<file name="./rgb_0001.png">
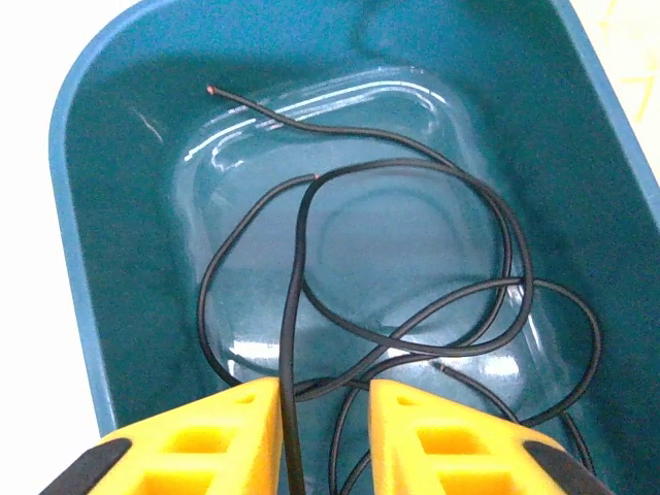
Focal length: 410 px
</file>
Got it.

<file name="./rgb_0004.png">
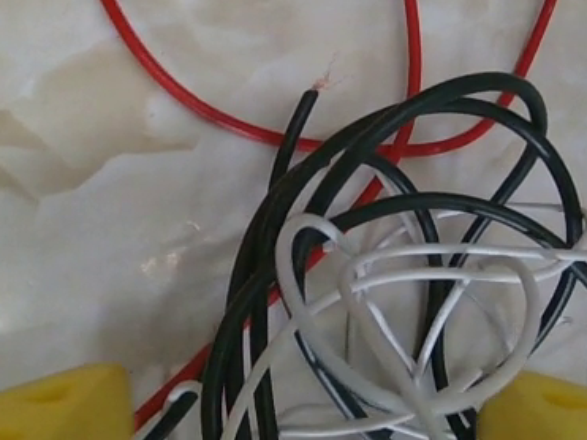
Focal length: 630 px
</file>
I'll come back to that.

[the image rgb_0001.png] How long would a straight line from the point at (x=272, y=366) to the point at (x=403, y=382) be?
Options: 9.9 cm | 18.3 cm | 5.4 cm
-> 5.4 cm
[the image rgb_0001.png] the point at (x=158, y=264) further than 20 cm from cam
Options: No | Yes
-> No
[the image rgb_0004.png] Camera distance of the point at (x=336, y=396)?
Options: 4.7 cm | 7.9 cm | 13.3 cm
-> 13.3 cm
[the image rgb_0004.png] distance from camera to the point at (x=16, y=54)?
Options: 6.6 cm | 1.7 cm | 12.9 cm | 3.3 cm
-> 12.9 cm
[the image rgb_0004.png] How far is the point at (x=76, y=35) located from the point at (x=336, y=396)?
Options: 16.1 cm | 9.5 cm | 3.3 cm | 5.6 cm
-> 9.5 cm
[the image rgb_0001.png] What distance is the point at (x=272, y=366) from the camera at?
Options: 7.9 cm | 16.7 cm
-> 16.7 cm
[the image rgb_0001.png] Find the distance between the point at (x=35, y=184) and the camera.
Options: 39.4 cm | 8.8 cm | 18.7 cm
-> 18.7 cm
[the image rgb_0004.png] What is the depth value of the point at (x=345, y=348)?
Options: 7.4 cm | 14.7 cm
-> 14.7 cm
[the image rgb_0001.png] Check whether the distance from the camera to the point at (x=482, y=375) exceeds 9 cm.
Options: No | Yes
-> Yes
